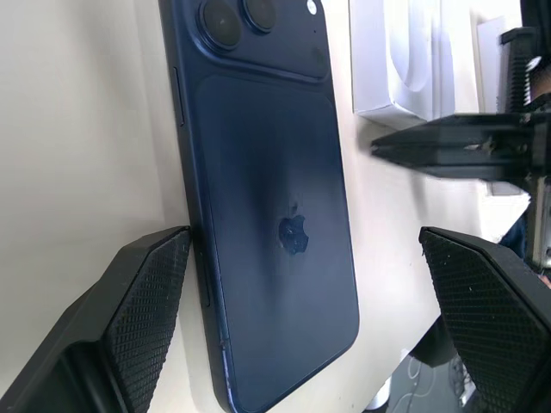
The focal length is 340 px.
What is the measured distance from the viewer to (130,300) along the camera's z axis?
0.062 m

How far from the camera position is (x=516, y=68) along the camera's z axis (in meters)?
0.167

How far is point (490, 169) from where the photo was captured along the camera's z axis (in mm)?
161

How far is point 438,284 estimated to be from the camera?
92 mm

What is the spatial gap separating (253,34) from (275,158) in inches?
1.64

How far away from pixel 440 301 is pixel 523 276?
0.028 m

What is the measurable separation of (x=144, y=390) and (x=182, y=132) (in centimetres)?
6.6

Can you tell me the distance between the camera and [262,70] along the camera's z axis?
0.114 meters

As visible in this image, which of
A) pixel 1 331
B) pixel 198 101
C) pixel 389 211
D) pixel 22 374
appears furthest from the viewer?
pixel 389 211

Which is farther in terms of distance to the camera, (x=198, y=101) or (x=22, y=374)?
(x=198, y=101)

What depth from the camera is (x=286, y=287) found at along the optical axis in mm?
117

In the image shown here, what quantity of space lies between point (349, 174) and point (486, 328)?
0.351 feet

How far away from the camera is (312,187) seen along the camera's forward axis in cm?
13.2

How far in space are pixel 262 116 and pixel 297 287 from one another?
2.41 inches

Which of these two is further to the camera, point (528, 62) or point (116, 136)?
point (528, 62)

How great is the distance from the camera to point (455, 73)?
0.277 meters

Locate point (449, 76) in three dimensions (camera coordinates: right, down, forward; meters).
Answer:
(0.118, -0.089, 0.228)

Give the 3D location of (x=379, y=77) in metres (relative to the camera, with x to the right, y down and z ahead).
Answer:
(0.050, -0.063, 0.163)

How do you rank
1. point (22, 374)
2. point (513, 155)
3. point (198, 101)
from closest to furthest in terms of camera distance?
point (22, 374), point (198, 101), point (513, 155)

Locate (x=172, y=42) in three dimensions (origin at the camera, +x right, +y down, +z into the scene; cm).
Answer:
(-2.9, -4.7, 9.5)

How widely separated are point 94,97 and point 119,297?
0.055 metres

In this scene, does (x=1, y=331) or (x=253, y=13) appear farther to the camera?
(x=253, y=13)

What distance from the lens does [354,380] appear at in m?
0.166
